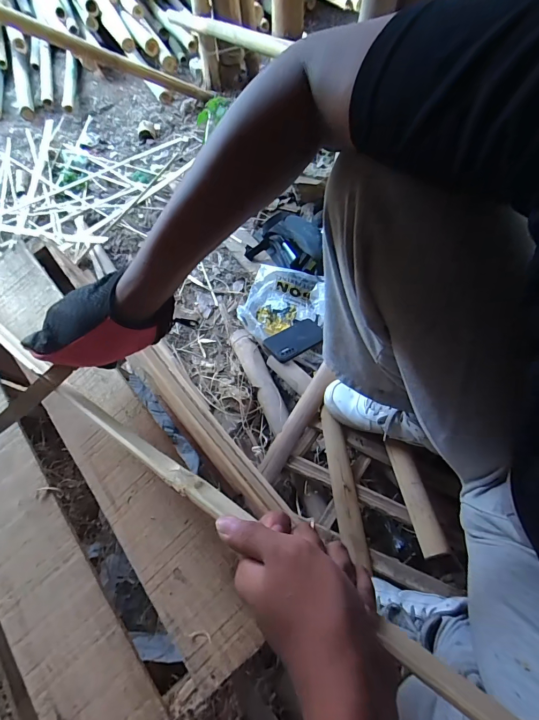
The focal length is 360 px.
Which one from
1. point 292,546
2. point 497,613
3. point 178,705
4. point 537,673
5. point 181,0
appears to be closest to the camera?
point 292,546

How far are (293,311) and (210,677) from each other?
75.6 cm

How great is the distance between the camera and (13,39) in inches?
64.44

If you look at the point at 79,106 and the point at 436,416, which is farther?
the point at 79,106

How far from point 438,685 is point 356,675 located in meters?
0.060

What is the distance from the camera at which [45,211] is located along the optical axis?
119.4 cm

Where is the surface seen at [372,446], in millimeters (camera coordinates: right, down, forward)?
(201, 169, 700)

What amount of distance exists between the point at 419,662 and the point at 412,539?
0.531 m

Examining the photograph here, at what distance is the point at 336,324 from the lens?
497mm

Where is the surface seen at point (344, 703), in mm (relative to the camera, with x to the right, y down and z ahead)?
(35, 159, 166)

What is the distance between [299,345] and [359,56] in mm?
598

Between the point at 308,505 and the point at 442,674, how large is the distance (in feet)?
1.660

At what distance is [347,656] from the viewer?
17.9 centimetres

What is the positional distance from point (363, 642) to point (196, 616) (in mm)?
179

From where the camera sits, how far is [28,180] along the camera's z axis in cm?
128.3

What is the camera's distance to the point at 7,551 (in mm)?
355

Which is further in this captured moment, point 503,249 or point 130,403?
point 130,403

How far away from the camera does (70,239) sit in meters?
1.036

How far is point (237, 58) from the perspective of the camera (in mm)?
1394

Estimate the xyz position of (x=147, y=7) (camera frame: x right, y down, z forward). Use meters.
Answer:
(-0.569, -1.642, 1.674)

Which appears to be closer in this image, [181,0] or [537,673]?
[537,673]

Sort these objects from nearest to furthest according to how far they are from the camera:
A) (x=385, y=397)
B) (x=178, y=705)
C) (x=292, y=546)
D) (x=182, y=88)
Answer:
(x=292, y=546) → (x=178, y=705) → (x=385, y=397) → (x=182, y=88)

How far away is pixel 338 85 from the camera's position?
0.978ft
